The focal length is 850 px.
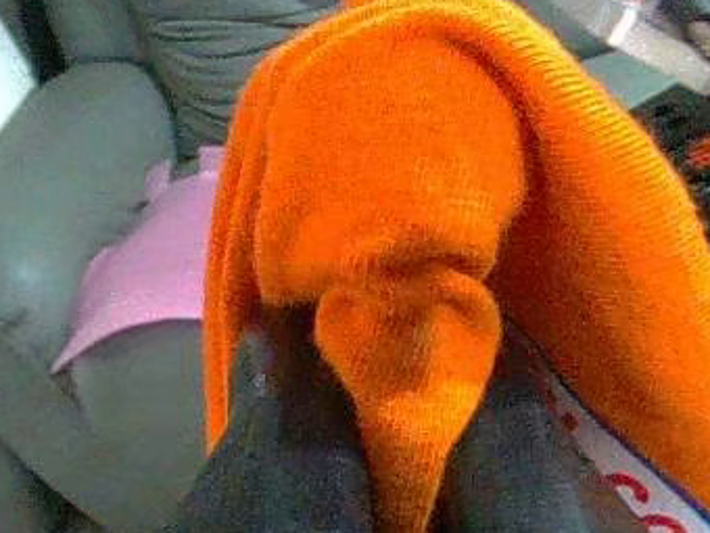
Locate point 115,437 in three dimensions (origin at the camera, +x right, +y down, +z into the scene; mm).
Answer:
(-268, 191, 935)

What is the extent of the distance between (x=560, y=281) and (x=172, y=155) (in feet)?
3.970

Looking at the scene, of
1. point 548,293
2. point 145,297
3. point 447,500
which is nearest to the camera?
point 447,500

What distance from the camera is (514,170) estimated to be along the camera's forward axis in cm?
7.2

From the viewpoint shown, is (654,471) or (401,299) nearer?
(401,299)

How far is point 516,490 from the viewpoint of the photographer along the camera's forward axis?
61 millimetres

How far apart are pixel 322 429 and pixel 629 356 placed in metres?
0.037

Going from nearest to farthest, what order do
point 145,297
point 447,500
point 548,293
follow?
point 447,500 < point 548,293 < point 145,297

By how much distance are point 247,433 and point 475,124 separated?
0.101ft

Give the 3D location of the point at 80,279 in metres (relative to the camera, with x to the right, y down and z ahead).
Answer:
(-0.308, 0.014, 0.940)

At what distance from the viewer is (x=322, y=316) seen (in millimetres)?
71

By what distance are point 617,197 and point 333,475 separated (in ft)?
0.114

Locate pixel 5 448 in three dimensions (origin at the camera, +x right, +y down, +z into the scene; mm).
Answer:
(-441, 229, 1043)

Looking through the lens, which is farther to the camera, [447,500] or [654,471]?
[654,471]

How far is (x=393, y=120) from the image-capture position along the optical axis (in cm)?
6.9

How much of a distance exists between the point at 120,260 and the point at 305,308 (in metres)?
0.924

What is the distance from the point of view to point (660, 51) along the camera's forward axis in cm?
21.5

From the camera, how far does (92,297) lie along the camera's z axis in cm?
91.4

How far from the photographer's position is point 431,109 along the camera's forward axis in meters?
0.069

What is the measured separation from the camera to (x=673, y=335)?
83 mm

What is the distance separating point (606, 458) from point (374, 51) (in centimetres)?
5.5

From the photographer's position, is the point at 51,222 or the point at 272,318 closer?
the point at 272,318

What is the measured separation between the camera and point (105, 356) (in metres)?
0.877
